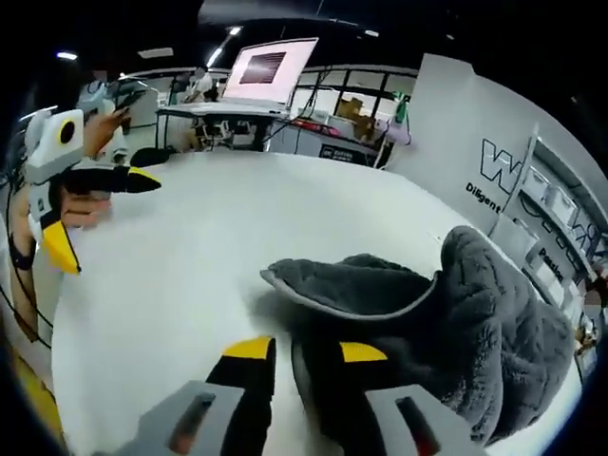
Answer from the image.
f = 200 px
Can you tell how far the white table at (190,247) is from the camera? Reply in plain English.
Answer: The camera sees the white table at (190,247) at a depth of 0.176 m.
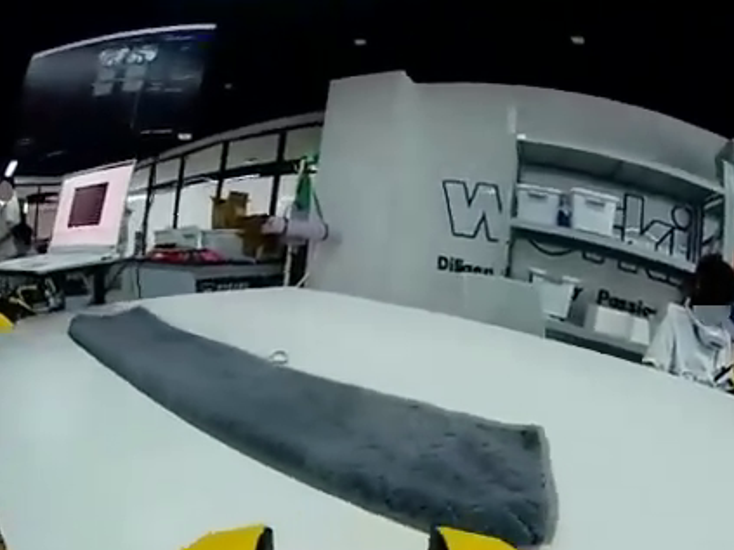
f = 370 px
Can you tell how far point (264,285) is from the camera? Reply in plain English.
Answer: The camera sees point (264,285) at a depth of 2.985 m.
